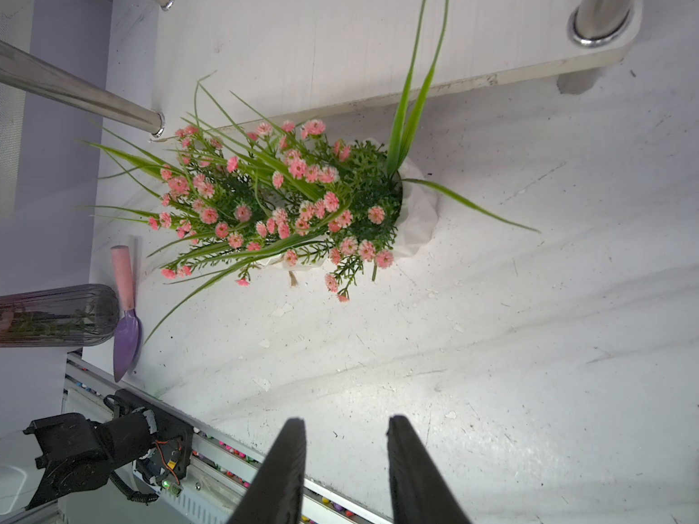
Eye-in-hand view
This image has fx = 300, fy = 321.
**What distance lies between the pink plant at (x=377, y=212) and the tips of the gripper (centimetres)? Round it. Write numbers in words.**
twelve centimetres

